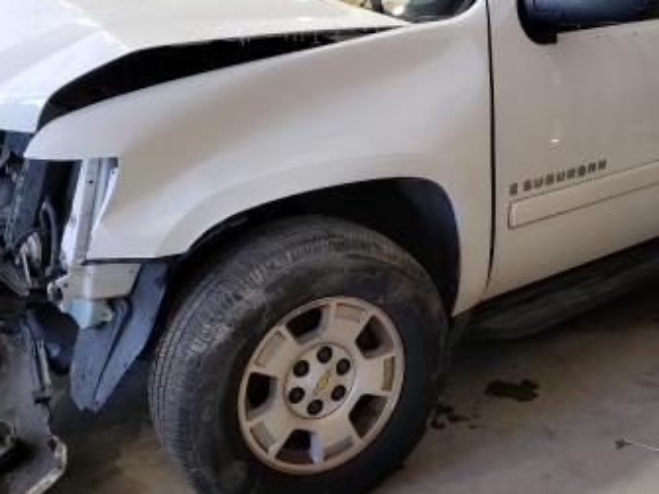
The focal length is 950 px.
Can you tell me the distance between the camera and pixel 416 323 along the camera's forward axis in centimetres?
246

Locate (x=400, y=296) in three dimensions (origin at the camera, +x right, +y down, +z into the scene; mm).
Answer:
(179, 122, 2404)

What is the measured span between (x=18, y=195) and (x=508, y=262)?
135 cm

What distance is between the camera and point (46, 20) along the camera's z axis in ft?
6.77

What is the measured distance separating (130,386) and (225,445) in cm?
99

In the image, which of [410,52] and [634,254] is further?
[634,254]

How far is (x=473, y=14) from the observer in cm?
244

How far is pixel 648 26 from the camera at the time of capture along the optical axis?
2869mm

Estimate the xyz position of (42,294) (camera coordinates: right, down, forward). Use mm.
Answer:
(-664, 106, 2257)

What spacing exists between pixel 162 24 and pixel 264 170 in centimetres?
39

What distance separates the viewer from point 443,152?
2.40 m

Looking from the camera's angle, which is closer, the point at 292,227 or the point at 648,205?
the point at 292,227

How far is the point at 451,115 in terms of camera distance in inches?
94.5

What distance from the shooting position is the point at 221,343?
2195 mm

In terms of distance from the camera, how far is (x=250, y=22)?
2.13 metres

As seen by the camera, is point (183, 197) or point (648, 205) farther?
point (648, 205)

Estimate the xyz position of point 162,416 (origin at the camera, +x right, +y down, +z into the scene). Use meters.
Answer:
(-0.38, 0.39, 2.26)

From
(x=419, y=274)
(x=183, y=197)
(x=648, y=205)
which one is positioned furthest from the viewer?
(x=648, y=205)

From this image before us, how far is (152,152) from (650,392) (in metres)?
2.00

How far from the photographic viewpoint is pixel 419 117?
234 cm

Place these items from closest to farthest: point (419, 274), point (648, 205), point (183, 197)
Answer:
1. point (183, 197)
2. point (419, 274)
3. point (648, 205)

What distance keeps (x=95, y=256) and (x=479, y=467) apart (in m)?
1.32

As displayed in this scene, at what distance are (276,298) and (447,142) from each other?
60cm
